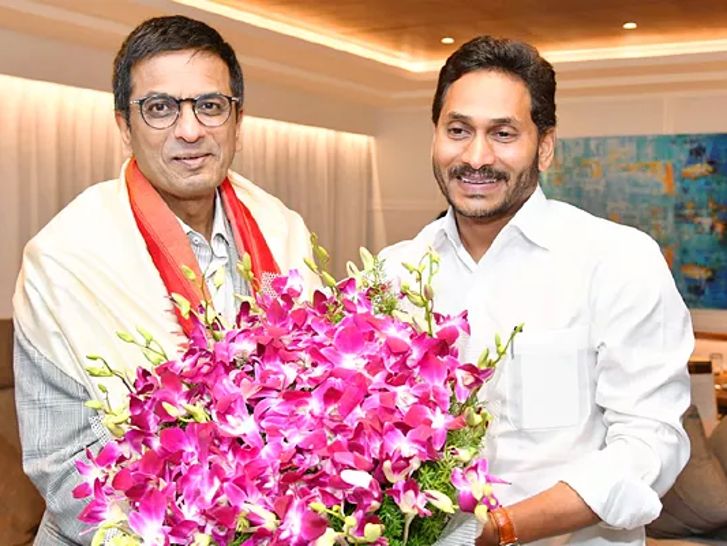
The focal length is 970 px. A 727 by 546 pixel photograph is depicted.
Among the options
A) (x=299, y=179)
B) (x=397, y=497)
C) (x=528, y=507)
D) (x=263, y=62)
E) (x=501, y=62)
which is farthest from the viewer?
(x=299, y=179)

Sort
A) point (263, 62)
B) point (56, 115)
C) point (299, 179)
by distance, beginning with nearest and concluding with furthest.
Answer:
1. point (56, 115)
2. point (263, 62)
3. point (299, 179)

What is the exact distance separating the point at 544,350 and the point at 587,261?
17cm

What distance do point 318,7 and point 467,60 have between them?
15.1ft

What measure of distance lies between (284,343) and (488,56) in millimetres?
968

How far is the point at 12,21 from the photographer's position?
5226 mm

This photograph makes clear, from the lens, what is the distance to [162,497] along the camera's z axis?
831mm

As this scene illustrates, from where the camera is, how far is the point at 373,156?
32.0 feet

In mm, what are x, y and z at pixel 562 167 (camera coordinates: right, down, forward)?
(1728, -917, 8363)

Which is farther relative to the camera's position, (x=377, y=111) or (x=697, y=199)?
(x=377, y=111)

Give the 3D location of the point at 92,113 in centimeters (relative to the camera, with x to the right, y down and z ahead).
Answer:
(-174, -102, 620)

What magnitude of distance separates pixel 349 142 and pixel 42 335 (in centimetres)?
803

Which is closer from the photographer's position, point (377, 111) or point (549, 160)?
point (549, 160)

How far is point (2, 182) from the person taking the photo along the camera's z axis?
555 cm

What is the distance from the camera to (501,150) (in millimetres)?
1680

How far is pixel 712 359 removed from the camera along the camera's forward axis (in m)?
6.28

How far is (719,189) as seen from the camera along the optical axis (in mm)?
7915

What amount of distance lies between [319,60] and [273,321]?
21.0 feet

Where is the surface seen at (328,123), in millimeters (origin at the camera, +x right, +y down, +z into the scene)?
(-323, -1362, 8817)

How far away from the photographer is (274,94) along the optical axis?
803 centimetres

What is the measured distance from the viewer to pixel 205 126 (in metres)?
1.65

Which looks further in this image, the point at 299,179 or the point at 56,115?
the point at 299,179

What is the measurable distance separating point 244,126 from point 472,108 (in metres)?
6.36
